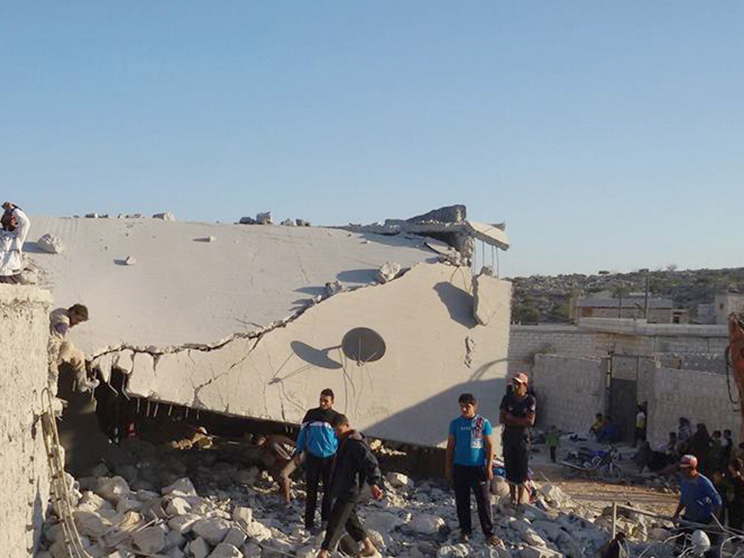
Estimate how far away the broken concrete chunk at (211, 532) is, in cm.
714.1
